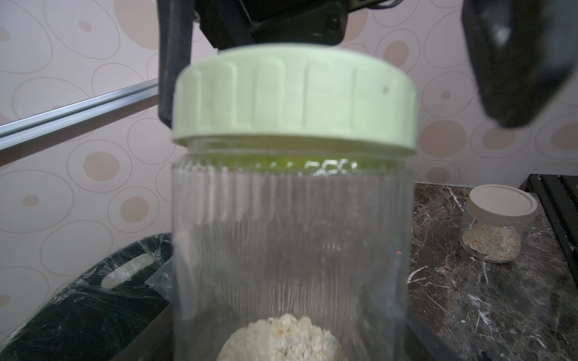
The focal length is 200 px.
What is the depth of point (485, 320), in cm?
30.8
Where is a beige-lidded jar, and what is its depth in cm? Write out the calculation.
Pixel: (498, 217)
Edge pixels: (487, 261), (506, 185)
Size in pixels = √((506 − 487)² + (261 − 185)²) = 78 px
Actual size ≈ 13.2 cm
Distance from the camera = focal length × actual size ÷ size in pixels = 200 × 13.2 ÷ 78 = 33.8 cm
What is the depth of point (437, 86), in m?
0.510
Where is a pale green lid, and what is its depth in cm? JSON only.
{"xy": [318, 92], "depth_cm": 4.4}
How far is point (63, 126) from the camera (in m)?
0.356
